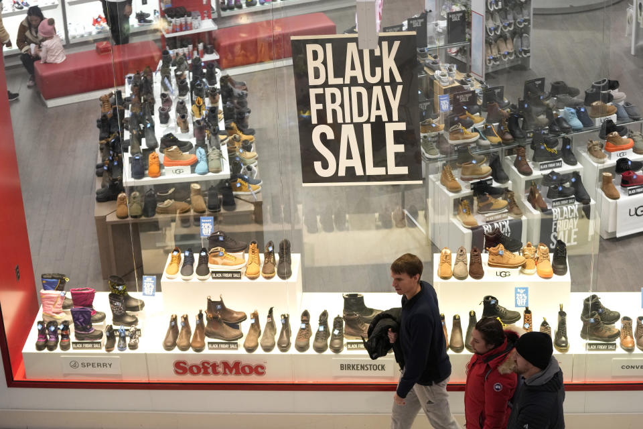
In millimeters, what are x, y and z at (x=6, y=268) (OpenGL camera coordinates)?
(-1819, -311, -5312)

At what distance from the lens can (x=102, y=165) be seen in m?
6.32

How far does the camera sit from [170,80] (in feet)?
17.6

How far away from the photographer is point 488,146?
19.6 ft

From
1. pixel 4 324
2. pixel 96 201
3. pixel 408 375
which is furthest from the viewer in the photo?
pixel 96 201

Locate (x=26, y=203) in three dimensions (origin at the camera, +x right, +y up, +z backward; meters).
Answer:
(-1.95, 0.07, -6.09)

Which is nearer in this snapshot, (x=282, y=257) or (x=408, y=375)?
(x=408, y=375)

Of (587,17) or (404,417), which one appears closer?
(404,417)

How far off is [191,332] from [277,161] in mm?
1114

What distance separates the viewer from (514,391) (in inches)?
156

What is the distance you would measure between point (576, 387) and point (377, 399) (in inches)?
44.0

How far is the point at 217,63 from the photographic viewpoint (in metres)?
5.36

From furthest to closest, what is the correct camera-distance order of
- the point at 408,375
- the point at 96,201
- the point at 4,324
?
1. the point at 96,201
2. the point at 4,324
3. the point at 408,375

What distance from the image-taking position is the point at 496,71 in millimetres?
5699

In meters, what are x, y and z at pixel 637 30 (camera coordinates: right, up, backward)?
(2.02, 1.18, -5.90)

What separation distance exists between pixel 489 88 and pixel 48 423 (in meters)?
3.33

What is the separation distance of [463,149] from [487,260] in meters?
0.87

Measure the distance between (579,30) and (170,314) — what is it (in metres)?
2.96

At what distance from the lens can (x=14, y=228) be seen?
213 inches

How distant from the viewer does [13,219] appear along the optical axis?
540 centimetres

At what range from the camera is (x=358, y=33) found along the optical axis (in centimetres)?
491

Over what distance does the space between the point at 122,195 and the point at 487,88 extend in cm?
246

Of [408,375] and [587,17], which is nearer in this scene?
[408,375]
